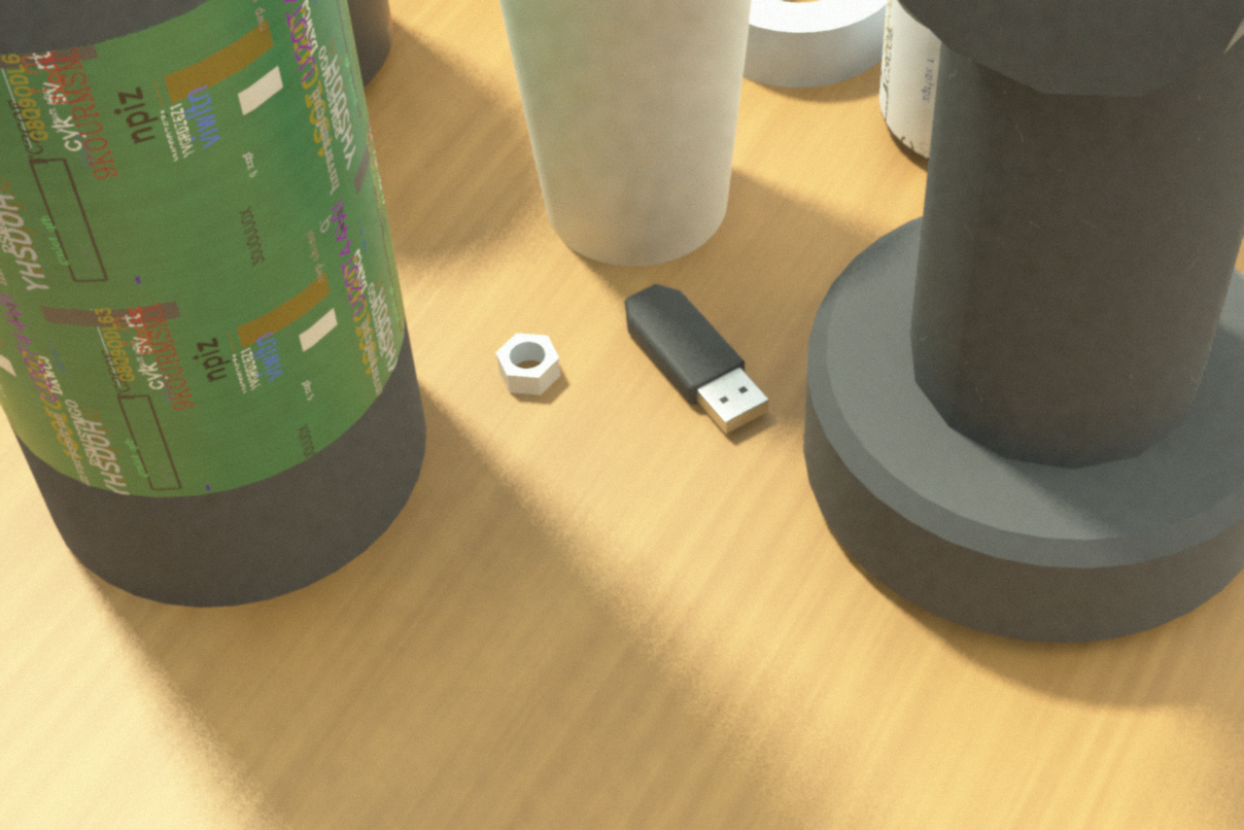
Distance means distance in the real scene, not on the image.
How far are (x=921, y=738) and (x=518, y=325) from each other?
0.475 feet

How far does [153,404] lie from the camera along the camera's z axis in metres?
0.374

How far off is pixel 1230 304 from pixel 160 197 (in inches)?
8.99

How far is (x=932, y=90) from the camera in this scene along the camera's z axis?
1.586 feet

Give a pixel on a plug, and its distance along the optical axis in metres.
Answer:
[693, 356], 0.458 metres

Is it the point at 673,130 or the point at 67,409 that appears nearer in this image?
the point at 67,409

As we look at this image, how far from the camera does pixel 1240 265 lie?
47.9 cm

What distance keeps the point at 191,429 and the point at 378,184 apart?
61mm

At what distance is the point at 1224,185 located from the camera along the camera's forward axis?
0.344 m

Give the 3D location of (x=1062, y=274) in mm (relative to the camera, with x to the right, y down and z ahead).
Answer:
(80, -25, 357)

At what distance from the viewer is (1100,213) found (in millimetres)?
343

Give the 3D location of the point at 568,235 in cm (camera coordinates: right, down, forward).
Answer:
(-1.3, -4.5, 48.8)

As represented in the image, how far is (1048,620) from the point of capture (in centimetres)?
40.2

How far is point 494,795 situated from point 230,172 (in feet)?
0.451

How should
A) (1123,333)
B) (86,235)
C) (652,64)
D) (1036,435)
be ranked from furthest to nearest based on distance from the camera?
1. (652,64)
2. (1036,435)
3. (1123,333)
4. (86,235)

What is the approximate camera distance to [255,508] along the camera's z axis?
1.326 ft

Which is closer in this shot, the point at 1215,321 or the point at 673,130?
the point at 1215,321

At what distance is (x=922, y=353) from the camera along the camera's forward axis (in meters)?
0.405
